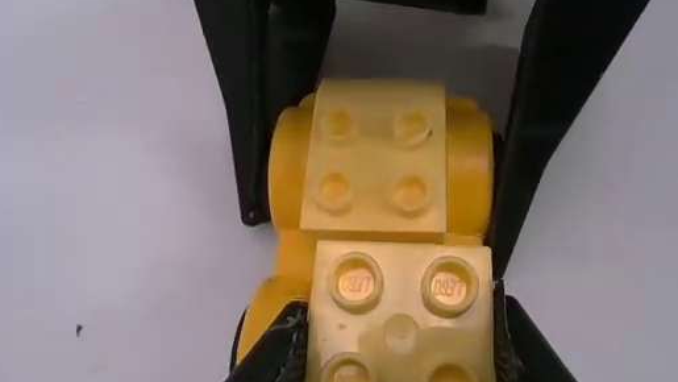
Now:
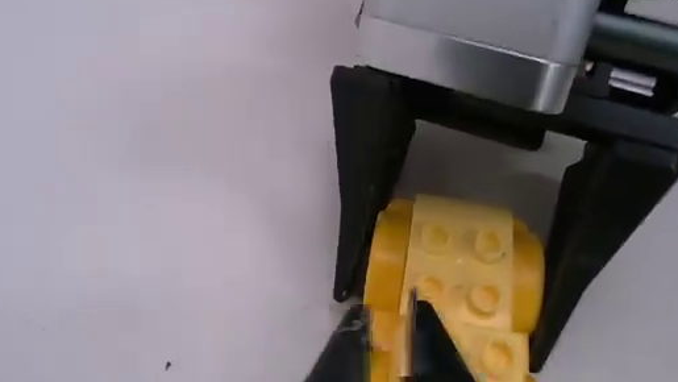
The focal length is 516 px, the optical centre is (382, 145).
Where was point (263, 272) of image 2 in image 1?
[172, 208]
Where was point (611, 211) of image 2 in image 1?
[563, 48]
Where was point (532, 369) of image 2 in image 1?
[498, 271]
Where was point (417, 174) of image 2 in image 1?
[347, 67]
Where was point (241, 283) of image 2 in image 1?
[146, 226]
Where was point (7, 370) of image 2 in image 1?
out of view
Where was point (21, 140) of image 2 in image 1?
out of view
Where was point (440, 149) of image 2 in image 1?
[372, 35]
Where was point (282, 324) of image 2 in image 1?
[198, 265]
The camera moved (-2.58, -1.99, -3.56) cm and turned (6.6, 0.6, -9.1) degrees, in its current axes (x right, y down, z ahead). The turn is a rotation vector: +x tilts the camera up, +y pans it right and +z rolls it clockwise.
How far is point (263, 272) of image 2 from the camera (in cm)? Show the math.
Match in image 1: (172, 208)
Lens distortion: small
Corrected for the turn = (172, 208) rotated by (-6.6, -0.6, 9.1) degrees = (150, 234)
Disparity in x = 150 - 263 = -113 px
Pixels from centre = 150 - 382 = -232 px
Depth = (focal length * move right - pixels from centre * move ahead) / disparity = (516 * (-2.58) - (-232) * (-3.56)) / (-113) = (-1331.28 - 825.92) / (-113) = -2157.2 / (-113) = 19.1 cm
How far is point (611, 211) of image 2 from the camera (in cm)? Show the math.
Match in image 1: (563, 48)
Lens distortion: small
Corrected for the turn = (563, 48) rotated by (-6.6, -0.6, 9.1) degrees = (563, 137)
Disparity in y = 137 - 211 = -74 px
Pixels from centre = 137 - 145 = -8 px
Depth = (focal length * move down - pixels from centre * move ahead) / disparity = (516 * (-1.99) - (-8) * (-3.56)) / (-74) = (-1026.84 - 28.48) / (-74) = -1055.32 / (-74) = 14.3 cm
